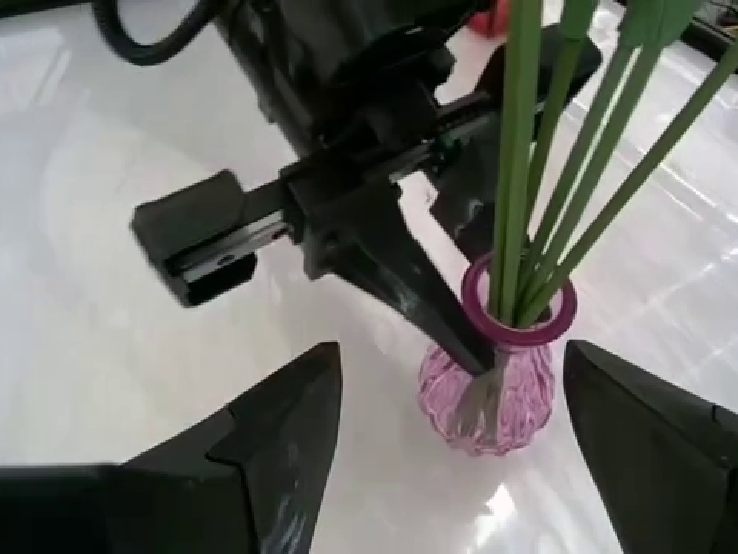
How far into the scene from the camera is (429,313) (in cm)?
17.6

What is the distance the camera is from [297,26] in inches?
5.94

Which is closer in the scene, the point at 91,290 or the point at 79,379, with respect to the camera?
the point at 79,379

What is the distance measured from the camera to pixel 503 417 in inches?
7.64

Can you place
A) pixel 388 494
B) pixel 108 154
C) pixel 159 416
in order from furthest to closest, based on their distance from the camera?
pixel 108 154
pixel 159 416
pixel 388 494

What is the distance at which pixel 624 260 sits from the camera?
1.066ft

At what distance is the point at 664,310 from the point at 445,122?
211 millimetres

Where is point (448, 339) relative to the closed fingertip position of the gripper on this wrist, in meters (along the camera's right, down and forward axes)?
(0.010, 0.003, 0.070)

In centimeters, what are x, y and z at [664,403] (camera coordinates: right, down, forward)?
(4.4, 1.9, 7.1)

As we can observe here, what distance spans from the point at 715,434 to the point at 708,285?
0.306 meters

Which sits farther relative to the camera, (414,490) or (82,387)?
(82,387)

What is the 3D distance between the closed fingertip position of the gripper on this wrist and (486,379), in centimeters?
8.5

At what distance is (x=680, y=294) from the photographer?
0.306 meters

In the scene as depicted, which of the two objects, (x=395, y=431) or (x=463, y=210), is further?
(x=395, y=431)

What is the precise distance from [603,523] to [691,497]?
8.06 inches

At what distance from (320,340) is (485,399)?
130mm

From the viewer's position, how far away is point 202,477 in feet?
0.171

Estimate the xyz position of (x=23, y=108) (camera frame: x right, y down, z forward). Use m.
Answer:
(-0.291, -0.142, 0.443)

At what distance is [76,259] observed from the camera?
34.2 centimetres

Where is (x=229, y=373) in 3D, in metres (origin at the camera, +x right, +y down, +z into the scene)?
(-0.078, 0.054, 0.288)

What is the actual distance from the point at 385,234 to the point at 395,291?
0.021 metres

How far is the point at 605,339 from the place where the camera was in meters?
0.290

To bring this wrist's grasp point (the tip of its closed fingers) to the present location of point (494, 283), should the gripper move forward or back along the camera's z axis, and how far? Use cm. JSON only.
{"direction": "forward", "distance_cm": 5.6}

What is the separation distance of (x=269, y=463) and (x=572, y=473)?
22.7 centimetres

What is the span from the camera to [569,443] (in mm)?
254

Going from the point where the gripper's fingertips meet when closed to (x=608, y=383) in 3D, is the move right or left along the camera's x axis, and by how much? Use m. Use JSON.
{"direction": "right", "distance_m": 0.022}

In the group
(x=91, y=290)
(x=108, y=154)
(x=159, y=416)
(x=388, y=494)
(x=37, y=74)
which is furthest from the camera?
(x=37, y=74)
